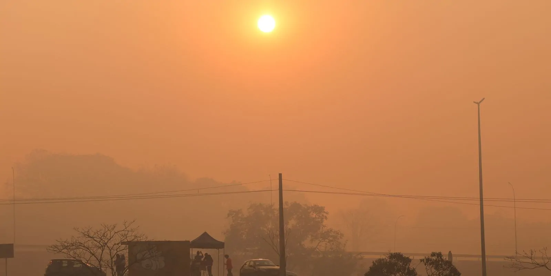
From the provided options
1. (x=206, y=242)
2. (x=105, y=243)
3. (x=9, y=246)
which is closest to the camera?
(x=105, y=243)

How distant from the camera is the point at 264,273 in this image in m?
38.2

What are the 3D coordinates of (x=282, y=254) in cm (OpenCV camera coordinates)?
(50, 819, 4009)

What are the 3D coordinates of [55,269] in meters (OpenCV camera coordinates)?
(-13.30, 7.96, 34.28)

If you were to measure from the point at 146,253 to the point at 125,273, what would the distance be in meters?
2.46

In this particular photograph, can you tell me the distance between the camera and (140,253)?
102 ft

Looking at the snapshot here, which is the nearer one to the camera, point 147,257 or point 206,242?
point 147,257

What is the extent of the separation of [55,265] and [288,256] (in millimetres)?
48411

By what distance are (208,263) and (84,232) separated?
11.5 metres

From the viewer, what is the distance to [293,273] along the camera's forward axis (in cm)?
3956

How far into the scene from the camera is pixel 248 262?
39.2 metres

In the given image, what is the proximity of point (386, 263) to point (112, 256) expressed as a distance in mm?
13989

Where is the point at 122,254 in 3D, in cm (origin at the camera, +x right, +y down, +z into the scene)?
(-879, 669, 3266)

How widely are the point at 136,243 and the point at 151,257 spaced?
1254mm

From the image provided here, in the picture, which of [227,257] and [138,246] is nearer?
[138,246]

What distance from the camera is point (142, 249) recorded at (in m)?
30.8

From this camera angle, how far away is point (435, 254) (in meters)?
30.7

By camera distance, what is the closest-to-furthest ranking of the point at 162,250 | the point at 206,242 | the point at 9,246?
1. the point at 162,250
2. the point at 206,242
3. the point at 9,246

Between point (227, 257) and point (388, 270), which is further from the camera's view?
point (227, 257)

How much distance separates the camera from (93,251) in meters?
29.8

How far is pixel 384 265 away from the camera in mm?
29891

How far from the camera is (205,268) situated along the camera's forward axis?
130 ft

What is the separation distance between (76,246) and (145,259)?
14.1 feet
